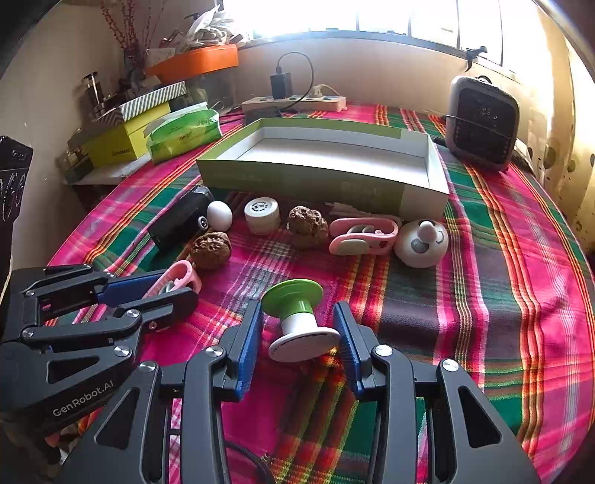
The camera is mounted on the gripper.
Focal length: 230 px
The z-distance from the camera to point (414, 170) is 0.23 meters.
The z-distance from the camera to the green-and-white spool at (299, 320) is 0.10 meters.
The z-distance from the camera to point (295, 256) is 0.16 meters.
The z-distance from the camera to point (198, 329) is 0.13 meters.
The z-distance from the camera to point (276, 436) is 0.08 meters.
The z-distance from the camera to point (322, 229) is 0.15 meters.
